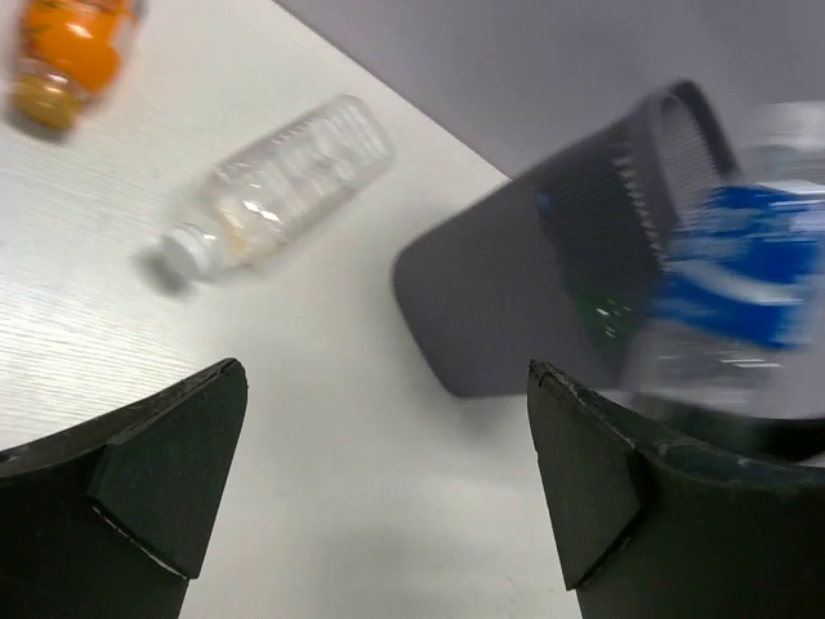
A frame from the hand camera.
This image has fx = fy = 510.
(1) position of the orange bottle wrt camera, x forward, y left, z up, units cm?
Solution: (33.2, 21.7, 18.1)
